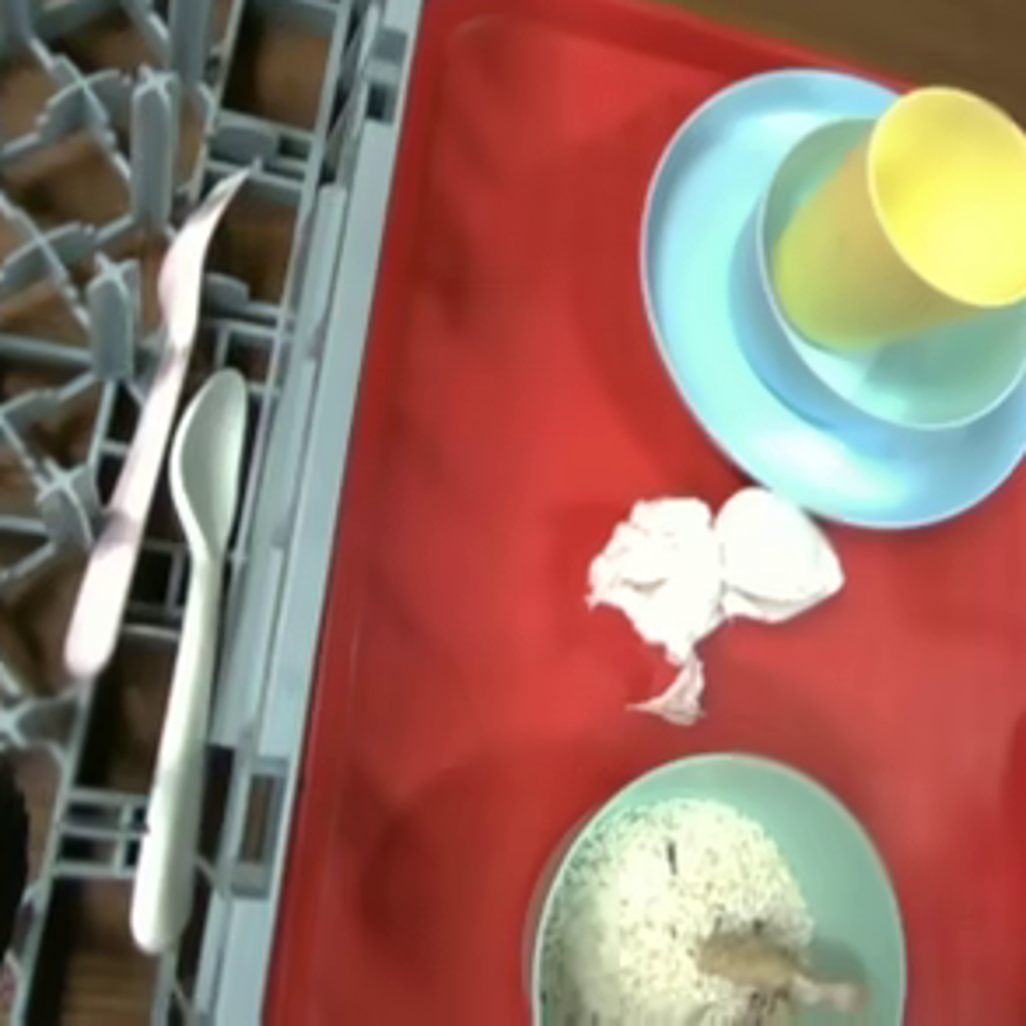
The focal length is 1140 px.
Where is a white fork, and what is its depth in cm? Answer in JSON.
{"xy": [145, 432], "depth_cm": 33.6}
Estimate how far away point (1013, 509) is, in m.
0.460
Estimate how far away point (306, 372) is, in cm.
31.1
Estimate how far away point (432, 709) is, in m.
0.361
